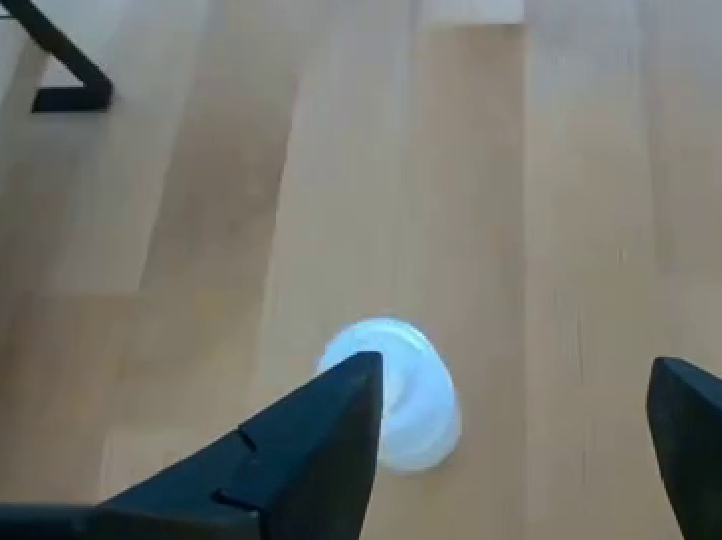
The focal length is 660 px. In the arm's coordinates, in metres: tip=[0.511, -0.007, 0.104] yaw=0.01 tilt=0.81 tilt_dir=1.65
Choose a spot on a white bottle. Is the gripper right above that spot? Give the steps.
White bottle: pixel (420, 397)
Going straight down, the gripper lands at: (517, 481)
Offset right in the image: about -0.025 m
Offset up in the image: about 0.014 m
Image right, in the arm's axes = (cos(yaw), sin(yaw)) = (cos(0.01), sin(0.01)) = (1.000, 0.010)
Image up, in the arm's axes = (-sin(yaw), cos(yaw)) = (-0.010, 1.000)
Move = offset right * image right + offset up * image up = -0.025 * (1.000, 0.010) + 0.014 * (-0.010, 1.000) = (-0.025, 0.014) m
Goal = tip + move = (0.511, -0.007) + (-0.025, 0.014) = (0.486, 0.007) m
Distance to move = sqrt((-0.025)^2 + 0.014^2) = 0.029 m
Lined up (within 0.02 m)? 0.029 >= 0.02, so no
